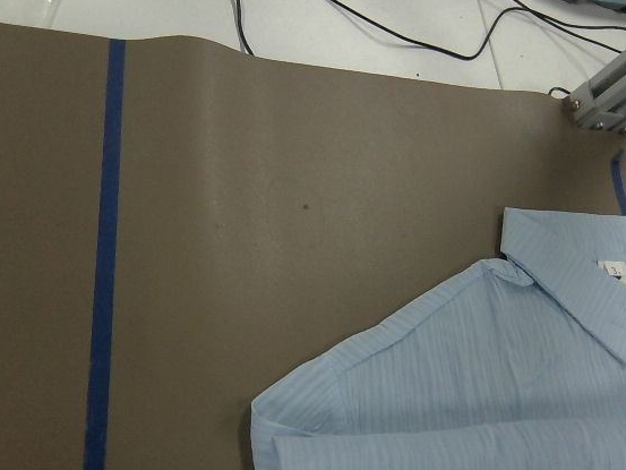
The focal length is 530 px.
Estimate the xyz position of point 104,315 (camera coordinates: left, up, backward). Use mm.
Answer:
(111, -43, -279)

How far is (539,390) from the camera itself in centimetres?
34.1

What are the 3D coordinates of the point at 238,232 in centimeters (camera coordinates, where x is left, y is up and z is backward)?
(4.6, 0.1, -32.1)

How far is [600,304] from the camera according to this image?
0.383 m

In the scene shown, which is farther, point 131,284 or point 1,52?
point 1,52

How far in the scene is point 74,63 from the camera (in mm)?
331

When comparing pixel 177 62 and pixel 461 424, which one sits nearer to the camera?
pixel 461 424

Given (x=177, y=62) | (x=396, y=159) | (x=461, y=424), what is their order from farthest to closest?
(x=396, y=159), (x=177, y=62), (x=461, y=424)

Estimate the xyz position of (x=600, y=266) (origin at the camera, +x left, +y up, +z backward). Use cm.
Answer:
(-21.6, -2.4, -39.7)

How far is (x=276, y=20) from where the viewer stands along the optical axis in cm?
54.0

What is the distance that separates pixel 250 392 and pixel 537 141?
11.99 inches

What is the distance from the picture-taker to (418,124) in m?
0.399

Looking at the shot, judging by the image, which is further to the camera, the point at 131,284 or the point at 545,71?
the point at 545,71

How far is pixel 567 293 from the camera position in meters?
0.376

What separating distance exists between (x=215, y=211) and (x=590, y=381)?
0.274 metres

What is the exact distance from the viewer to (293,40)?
53.7 cm

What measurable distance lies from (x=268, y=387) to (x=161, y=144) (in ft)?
0.531

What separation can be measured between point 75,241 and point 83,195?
0.029 meters

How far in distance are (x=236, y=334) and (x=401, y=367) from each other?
0.102 m

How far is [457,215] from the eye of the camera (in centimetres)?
37.6

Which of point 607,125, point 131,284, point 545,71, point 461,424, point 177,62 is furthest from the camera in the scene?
point 545,71

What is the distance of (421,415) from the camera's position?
0.311m

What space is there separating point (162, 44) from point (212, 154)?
0.088 m
